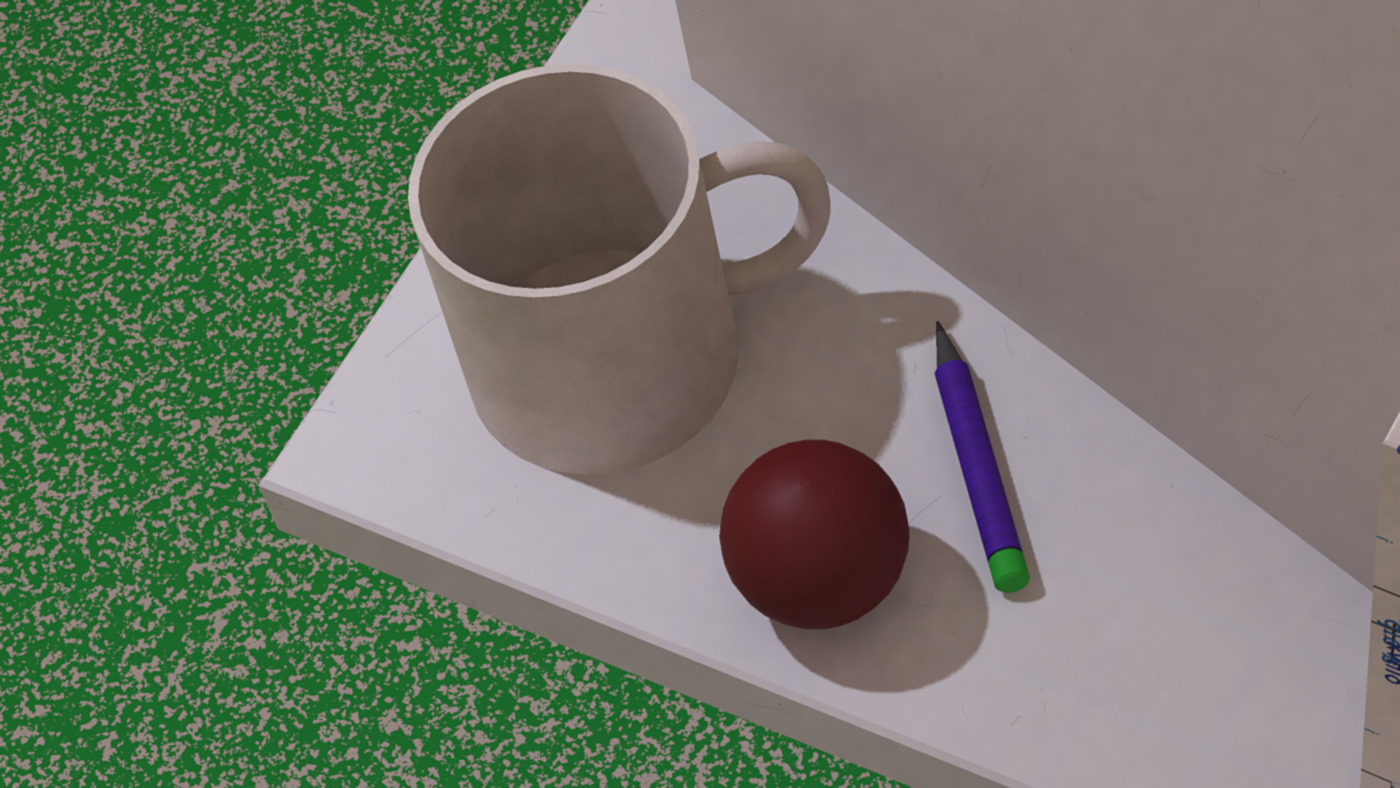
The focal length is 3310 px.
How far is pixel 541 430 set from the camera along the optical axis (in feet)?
3.303

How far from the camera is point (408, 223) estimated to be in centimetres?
197.6

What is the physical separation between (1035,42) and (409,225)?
1.105m

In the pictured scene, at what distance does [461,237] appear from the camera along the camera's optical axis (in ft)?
3.347

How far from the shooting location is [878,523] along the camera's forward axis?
3.101 ft

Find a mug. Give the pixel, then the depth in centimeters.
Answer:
[579,215], 105.0 centimeters

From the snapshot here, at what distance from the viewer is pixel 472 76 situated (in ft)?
6.675

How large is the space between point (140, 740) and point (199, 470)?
0.573 feet

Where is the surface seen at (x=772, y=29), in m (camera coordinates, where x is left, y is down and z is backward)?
(-0.023, -0.113, -1.030)

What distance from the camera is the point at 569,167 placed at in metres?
1.030

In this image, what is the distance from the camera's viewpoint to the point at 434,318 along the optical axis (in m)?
1.064

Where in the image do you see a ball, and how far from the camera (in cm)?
(814, 534), 93.9 cm

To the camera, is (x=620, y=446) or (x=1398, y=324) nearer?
(x=1398, y=324)

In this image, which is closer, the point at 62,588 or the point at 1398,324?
the point at 1398,324

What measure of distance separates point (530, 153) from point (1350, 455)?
0.270 metres

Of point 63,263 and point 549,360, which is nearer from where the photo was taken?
point 549,360

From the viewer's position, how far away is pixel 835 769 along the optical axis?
1731mm

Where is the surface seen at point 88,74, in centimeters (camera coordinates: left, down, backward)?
(38.4, -20.0, -207.8)

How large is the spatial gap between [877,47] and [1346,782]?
0.830 feet
